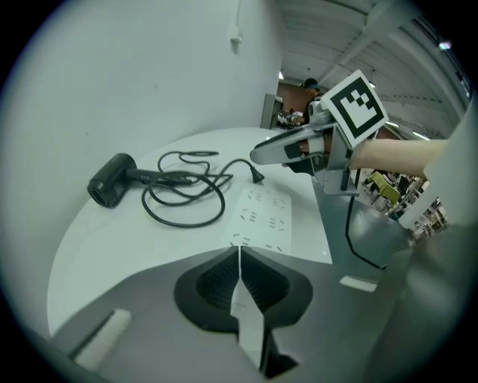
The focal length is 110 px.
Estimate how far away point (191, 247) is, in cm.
14.3
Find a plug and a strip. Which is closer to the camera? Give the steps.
Plug: at (256, 176), depth ~ 26.0 cm
Strip: at (262, 217), depth ~ 16.5 cm
Compare the depths: 16.5 < 26.0
Closer to the camera: strip
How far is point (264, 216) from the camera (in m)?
0.167
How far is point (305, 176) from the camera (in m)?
0.309
